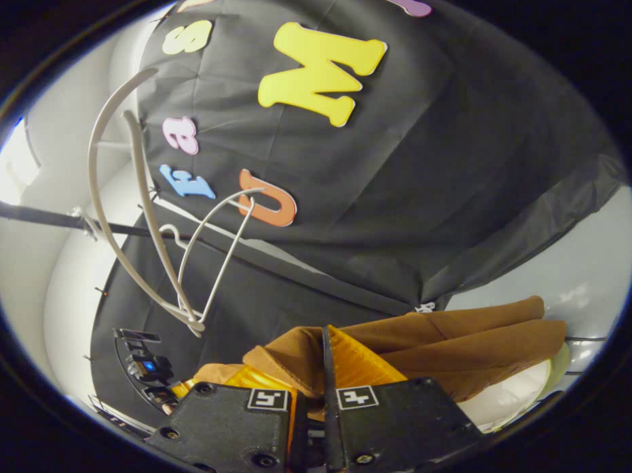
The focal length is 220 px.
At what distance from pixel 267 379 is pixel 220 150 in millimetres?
860

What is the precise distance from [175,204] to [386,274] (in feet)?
4.22

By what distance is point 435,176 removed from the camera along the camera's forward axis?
561 millimetres

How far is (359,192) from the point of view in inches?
27.81

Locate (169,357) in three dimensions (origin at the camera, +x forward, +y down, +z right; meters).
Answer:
(0.782, 0.715, -0.767)

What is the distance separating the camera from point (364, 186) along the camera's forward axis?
67.7 cm

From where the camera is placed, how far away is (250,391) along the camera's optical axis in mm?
64

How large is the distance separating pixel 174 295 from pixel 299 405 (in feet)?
3.98

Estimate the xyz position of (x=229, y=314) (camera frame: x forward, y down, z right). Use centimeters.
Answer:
(101.7, 45.8, -44.9)

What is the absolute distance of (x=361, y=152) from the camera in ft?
1.91

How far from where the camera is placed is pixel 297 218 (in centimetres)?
90.9

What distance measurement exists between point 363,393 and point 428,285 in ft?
3.77

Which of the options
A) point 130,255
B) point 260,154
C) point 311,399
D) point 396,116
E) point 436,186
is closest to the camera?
point 311,399

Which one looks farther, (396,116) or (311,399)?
(396,116)

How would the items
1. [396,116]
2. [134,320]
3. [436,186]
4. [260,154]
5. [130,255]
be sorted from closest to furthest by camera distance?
[396,116]
[436,186]
[260,154]
[134,320]
[130,255]

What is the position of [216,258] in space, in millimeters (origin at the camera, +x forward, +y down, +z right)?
(978, 119, -477)

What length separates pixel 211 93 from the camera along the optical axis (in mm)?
521

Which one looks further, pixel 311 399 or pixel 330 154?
pixel 330 154

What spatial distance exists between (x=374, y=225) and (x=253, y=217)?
21.56 inches

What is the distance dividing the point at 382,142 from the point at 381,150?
2.7cm

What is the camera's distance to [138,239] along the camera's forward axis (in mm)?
987

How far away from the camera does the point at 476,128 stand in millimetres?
386

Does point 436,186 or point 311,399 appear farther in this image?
point 436,186
